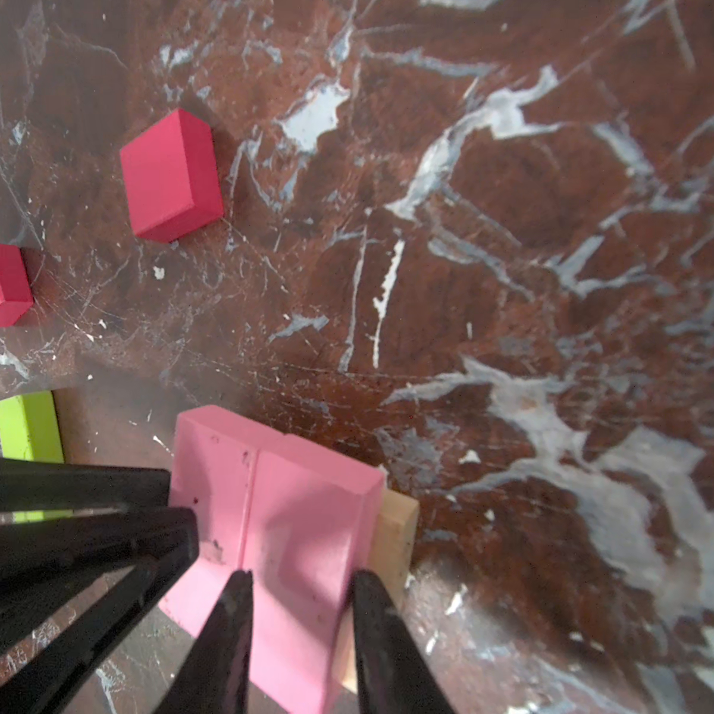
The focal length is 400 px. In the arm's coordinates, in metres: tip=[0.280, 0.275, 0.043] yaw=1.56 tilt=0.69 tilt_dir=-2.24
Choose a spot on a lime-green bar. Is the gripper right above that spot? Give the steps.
Lime-green bar: pixel (28, 426)
Going straight down, the gripper lands at: (299, 584)
Offset right in the picture ≈ -0.160 m
Offset up in the picture ≈ 0.014 m
Picture right, in the arm's axes = (cos(yaw), sin(yaw)) = (cos(1.56), sin(1.56)) = (0.011, 1.000)
Picture up, in the arm's axes = (-sin(yaw), cos(yaw)) = (-1.000, 0.011)
Move = offset right × picture right + offset up × picture up = -0.160 × (0.011, 1.000) + 0.014 × (-1.000, 0.011) = (-0.016, -0.160) m
New position = tip + move = (0.280, 0.275) + (-0.016, -0.160) = (0.264, 0.115) m
Distance to move = √((-0.016)² + (-0.160)²) = 0.161 m
Lined up (within 0.02 m)? 0.161 ≥ 0.02, so no
